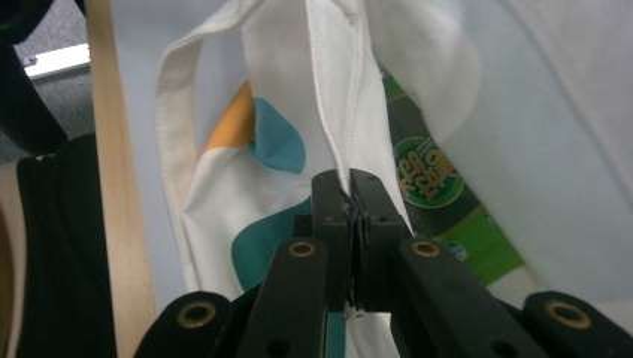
| sensor-to-point <297, 284> distance | 6.1 cm |
| extra camera distance point <81, 121> compared to point <353, 166> | 93.4 cm |
| farther target (point <341, 63>, point <448, 191>) | point <448, 191> |
